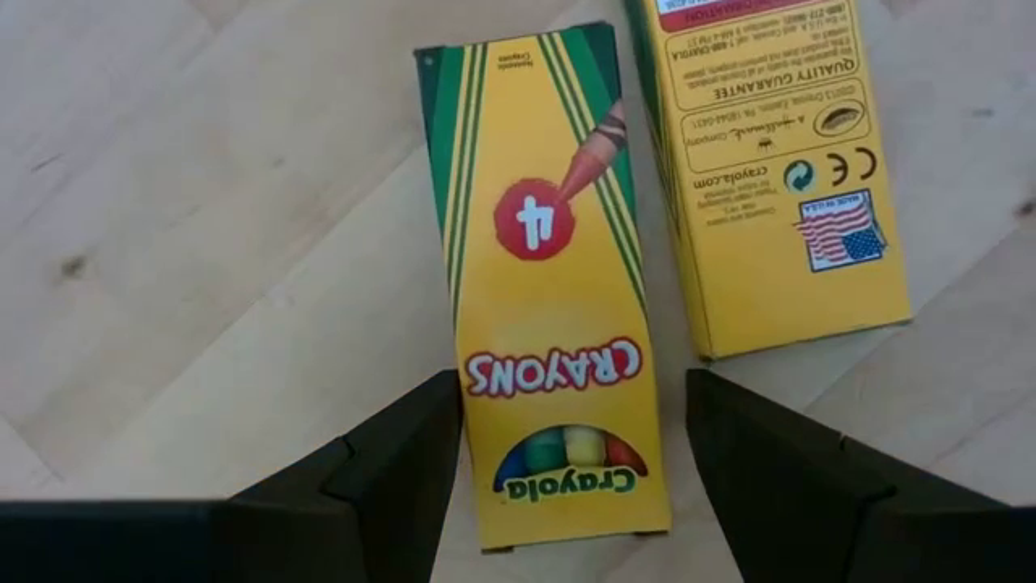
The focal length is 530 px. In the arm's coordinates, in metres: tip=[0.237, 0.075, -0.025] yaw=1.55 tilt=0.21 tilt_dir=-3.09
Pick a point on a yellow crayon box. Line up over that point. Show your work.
Yellow crayon box: at (543, 277)
Where the gripper would land: (570, 388)
Gap right in the picture ≈ -0.006 m
Gap up in the picture ≈ 0.024 m
Picture right, in the arm's axes = (cos(yaw), sin(yaw)) = (cos(1.55), sin(1.55)) = (0.021, 1.000)
Picture up, in the arm's axes = (-sin(yaw), cos(yaw)) = (-1.000, 0.021)
Move = gap right · picture right + gap up · picture up = -0.006 · (0.021, 1.000) + 0.024 · (-1.000, 0.021) = (-0.024, -0.005) m
New position = tip + move = (0.237, 0.075) + (-0.024, -0.005) = (0.213, 0.070) m
Distance to move = √((-0.024)² + (-0.005)²) = 0.025 m
Lined up to begin with (within 0.02 m)? 0.025 ≥ 0.02, so no
